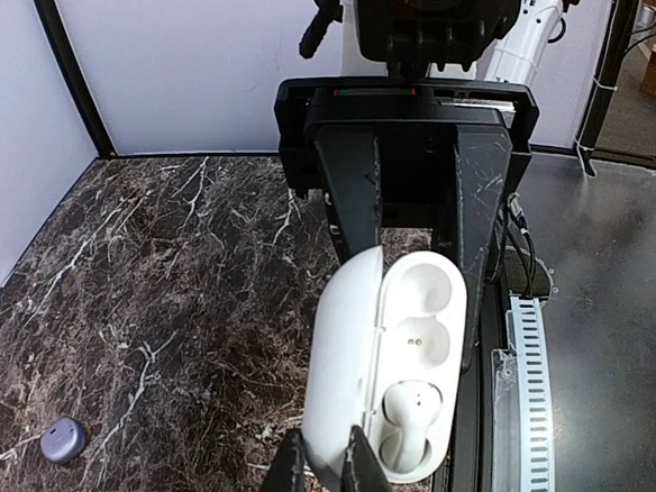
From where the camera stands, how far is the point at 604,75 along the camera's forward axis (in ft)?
1.558

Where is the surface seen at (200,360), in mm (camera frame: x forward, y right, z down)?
(414, -146, 132)

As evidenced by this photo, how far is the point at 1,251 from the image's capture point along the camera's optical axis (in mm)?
532

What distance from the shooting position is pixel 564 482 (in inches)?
11.12

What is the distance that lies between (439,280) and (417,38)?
0.064 meters

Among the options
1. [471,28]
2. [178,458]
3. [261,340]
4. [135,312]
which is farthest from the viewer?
[135,312]

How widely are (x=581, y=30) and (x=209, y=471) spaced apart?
779 mm

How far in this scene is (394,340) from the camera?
100 mm

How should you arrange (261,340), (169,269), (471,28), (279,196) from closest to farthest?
1. (471,28)
2. (261,340)
3. (169,269)
4. (279,196)

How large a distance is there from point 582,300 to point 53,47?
1.023m

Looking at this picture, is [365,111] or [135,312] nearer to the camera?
[365,111]

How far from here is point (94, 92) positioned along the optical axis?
70.1 centimetres

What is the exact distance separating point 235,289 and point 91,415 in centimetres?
24.5

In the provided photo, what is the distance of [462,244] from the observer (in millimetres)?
110

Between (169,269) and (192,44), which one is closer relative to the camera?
(169,269)

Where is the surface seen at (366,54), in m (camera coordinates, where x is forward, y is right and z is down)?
(0.097, 0.011, -0.052)

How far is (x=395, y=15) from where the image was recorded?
0.080m

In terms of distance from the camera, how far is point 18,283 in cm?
51.0

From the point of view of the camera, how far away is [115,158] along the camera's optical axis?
75.3 cm

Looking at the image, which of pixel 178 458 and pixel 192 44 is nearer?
pixel 178 458

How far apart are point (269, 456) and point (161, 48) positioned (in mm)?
686

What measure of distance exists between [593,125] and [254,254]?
611mm

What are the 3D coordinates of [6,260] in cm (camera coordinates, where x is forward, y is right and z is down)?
(54.2, -59.8, 3.0)
